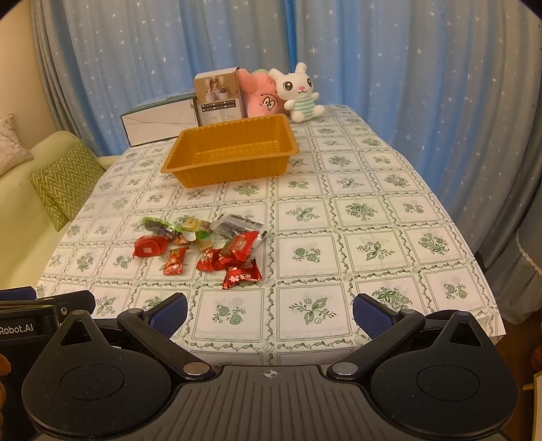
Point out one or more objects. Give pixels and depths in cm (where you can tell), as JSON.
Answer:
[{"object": "green packet", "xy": [162, 227], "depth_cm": 38.6}, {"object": "dark clear packet", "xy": [237, 224]}, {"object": "empty orange tray", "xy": [233, 169], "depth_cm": 48.1}, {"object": "flat red packet", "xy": [149, 246], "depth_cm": 37.2}]

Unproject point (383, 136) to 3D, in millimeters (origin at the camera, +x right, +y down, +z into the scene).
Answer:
(480, -419, 944)

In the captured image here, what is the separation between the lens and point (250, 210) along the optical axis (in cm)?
43.7

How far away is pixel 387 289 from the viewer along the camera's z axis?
29.4 centimetres

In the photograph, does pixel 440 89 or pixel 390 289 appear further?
pixel 440 89

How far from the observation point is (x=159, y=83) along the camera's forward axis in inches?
37.22

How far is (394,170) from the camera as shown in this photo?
49.1cm

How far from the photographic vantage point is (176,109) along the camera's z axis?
26.94 inches

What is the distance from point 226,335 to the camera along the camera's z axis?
277 mm

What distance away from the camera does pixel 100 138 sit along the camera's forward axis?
1256 mm

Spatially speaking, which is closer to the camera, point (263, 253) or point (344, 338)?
point (344, 338)

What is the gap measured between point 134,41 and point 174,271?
46.14 inches

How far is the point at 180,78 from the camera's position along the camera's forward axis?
0.92m

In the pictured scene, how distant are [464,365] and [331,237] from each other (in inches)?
12.95

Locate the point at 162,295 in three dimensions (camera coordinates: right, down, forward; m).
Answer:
(-0.152, 0.085, 0.323)

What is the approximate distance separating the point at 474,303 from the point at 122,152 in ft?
5.59

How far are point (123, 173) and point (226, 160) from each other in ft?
1.21

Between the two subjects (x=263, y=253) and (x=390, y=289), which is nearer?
(x=390, y=289)
